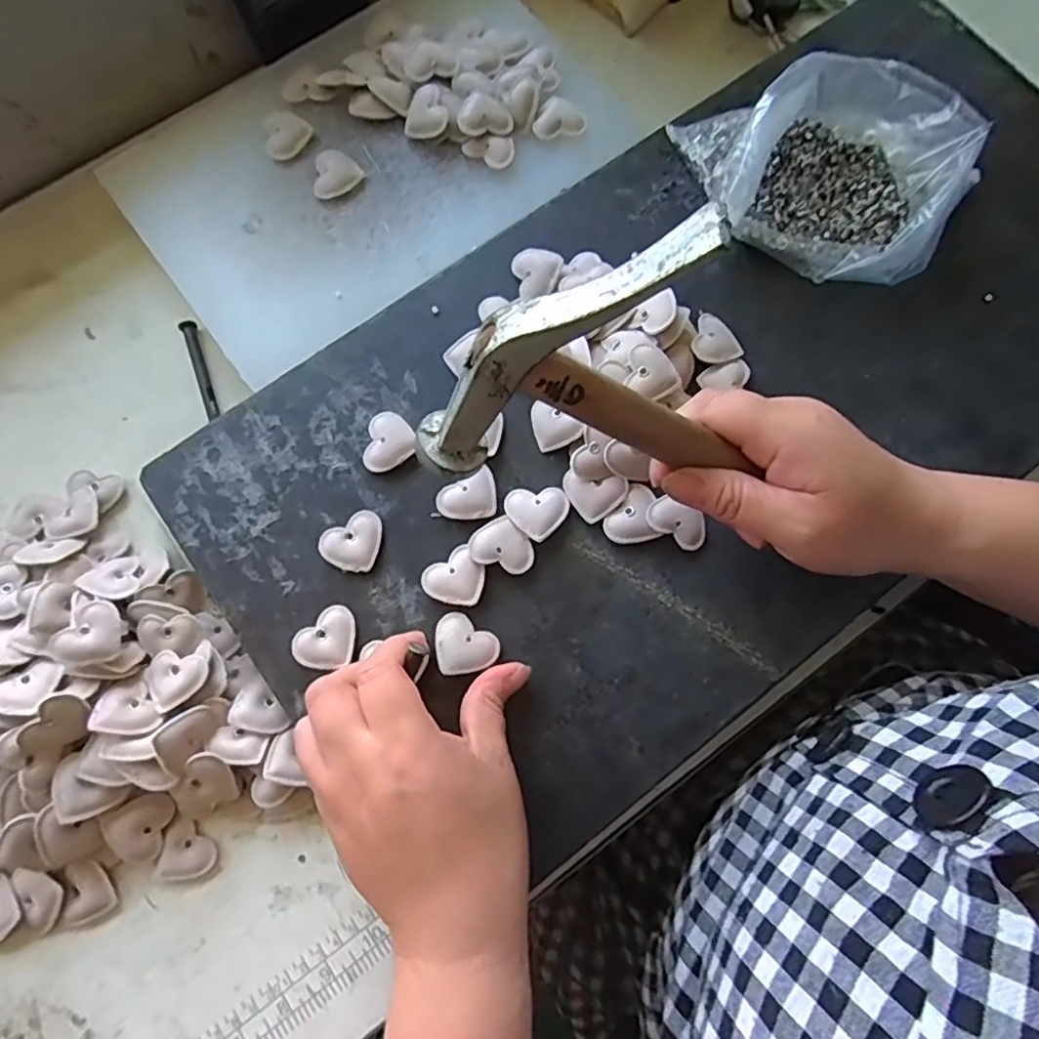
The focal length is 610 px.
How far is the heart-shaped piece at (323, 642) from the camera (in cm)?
31.7
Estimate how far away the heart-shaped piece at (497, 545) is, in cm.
32.6
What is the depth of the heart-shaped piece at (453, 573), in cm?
32.2
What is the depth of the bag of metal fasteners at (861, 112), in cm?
35.2
